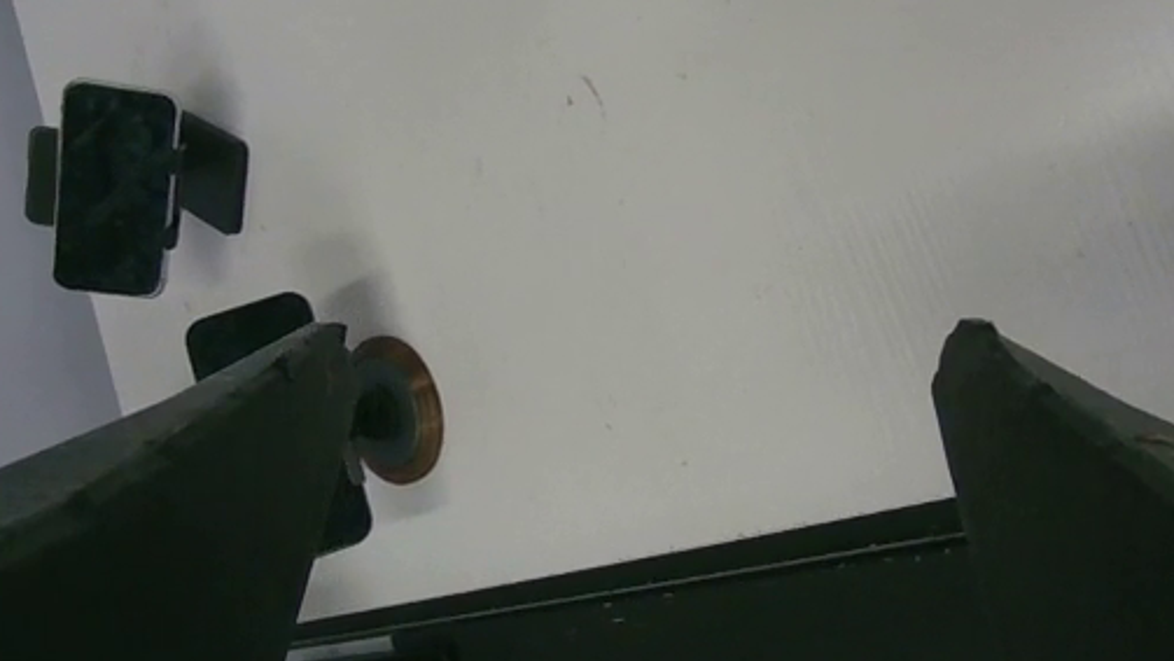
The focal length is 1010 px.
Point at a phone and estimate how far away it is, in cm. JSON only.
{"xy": [115, 120], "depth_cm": 65.0}
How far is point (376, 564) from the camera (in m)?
0.668
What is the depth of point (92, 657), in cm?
7.9
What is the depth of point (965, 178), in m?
0.400
